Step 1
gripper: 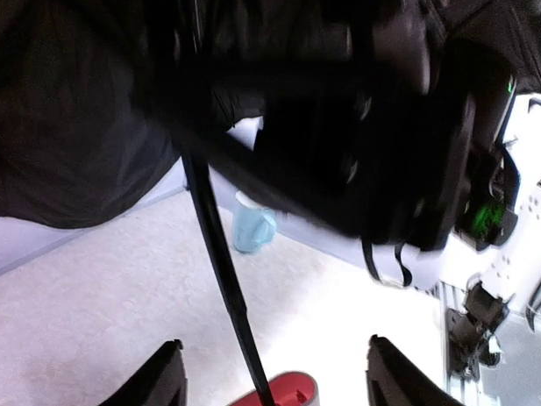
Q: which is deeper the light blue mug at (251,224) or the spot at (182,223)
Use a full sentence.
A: Comparing how far the light blue mug at (251,224) and the spot at (182,223) are from the camera, the farther is the spot at (182,223).
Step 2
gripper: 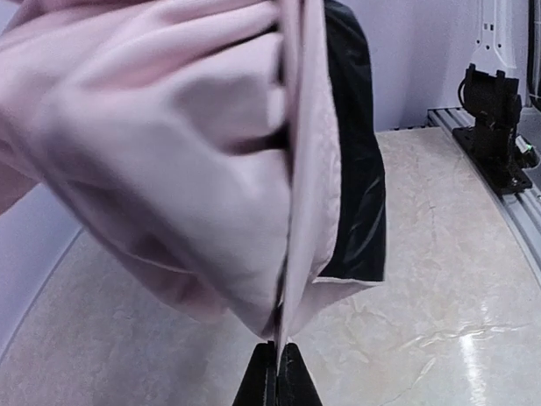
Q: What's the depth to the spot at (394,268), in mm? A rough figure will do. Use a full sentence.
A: The distance between the lens and the spot at (394,268) is 318 millimeters.
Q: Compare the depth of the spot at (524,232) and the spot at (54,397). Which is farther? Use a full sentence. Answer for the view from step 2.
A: When the spot at (524,232) and the spot at (54,397) are compared by camera distance, the farther is the spot at (524,232).
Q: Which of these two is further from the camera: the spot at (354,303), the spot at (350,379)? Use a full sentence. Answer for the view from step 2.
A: Between the spot at (354,303) and the spot at (350,379), the object deeper in the scene is the spot at (354,303).
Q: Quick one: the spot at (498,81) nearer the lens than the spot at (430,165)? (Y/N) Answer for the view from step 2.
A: Y
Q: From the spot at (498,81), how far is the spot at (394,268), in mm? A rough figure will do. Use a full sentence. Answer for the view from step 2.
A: Measured point to point, the spot at (498,81) and the spot at (394,268) are 297 millimeters apart.
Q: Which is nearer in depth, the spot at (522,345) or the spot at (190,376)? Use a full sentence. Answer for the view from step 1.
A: Comparing the spot at (522,345) and the spot at (190,376), the smaller distance from the camera belongs to the spot at (190,376).
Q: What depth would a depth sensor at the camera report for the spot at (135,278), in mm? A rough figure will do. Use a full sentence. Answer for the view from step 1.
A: The distance from the camera to the spot at (135,278) comes out to 483 millimeters.
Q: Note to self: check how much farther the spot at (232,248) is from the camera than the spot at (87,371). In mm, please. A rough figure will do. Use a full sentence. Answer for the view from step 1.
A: The distance from the camera to the spot at (232,248) minus the distance to the spot at (87,371) comes out to 336 millimeters.
